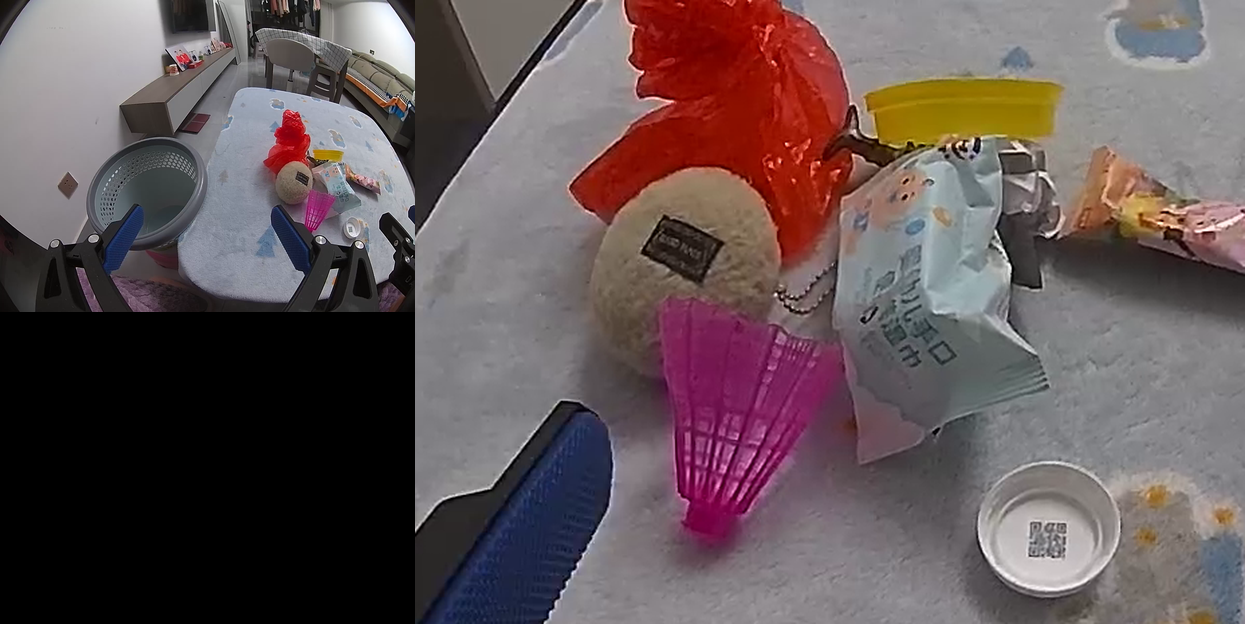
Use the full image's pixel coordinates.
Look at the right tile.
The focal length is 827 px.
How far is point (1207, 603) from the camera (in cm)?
20.8
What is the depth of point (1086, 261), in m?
0.303
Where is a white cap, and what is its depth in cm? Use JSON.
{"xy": [1049, 529], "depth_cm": 22.8}
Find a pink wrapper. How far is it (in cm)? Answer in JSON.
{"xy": [1233, 233], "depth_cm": 27.9}
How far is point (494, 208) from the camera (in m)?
0.345
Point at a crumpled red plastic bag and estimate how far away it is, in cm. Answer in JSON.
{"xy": [727, 77], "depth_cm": 29.6}
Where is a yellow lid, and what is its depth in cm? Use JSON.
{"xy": [965, 105], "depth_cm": 29.5}
